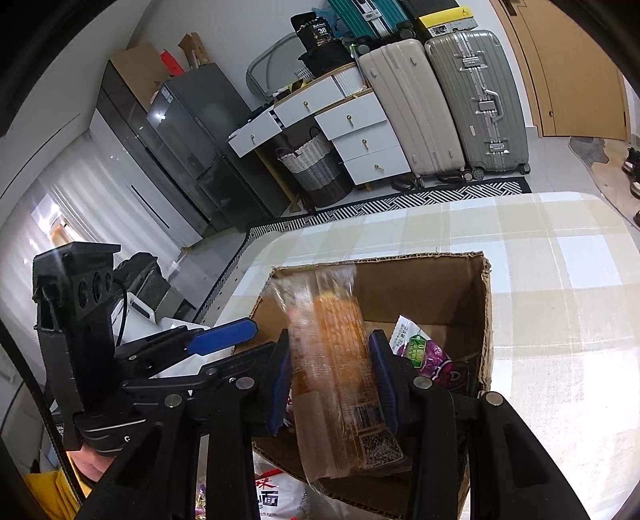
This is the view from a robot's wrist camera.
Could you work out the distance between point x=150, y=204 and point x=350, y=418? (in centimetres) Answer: 374.8 cm
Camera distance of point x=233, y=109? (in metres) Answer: 1.610 m
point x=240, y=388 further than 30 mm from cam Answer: yes
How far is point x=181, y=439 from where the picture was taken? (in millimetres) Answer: 51 mm
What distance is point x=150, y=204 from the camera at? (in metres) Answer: 2.635 m
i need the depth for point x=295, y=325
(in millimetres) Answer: 117 mm
